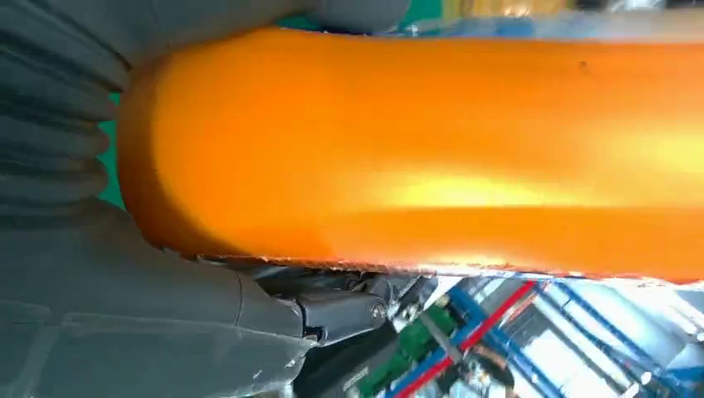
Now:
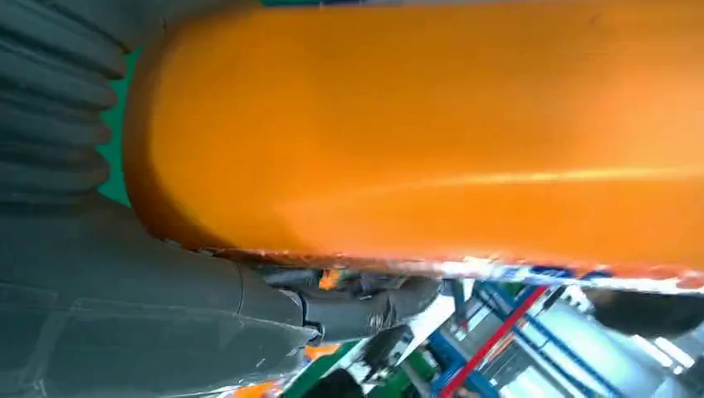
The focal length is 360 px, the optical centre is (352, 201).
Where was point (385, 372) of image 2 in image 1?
[413, 312]
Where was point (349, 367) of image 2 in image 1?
hidden
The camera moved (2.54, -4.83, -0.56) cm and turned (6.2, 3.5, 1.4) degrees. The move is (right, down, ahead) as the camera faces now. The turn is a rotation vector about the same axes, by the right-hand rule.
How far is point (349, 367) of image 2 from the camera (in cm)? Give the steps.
Same point in image 1: hidden, so can't triangulate
Depth ≈ 83.4 cm
